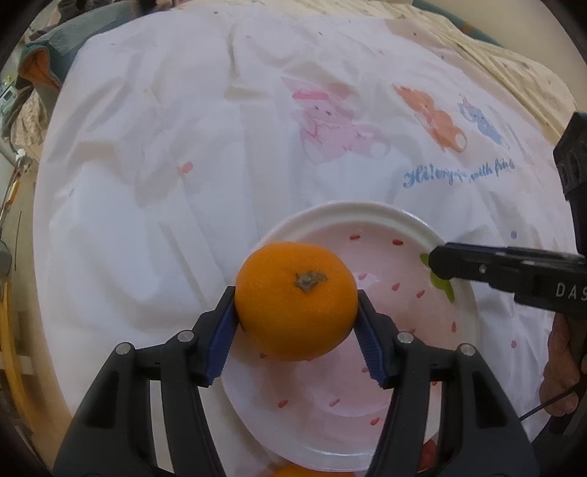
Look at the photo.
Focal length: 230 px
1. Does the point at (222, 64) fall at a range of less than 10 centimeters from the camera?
no
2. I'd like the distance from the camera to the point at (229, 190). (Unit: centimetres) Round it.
~17 centimeters
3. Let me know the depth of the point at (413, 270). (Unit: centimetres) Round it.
~17 centimeters
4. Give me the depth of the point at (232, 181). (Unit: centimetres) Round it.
~17 centimeters
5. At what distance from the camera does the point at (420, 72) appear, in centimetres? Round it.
~31 centimeters
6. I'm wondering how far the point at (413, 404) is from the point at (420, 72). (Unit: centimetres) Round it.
~51 centimeters
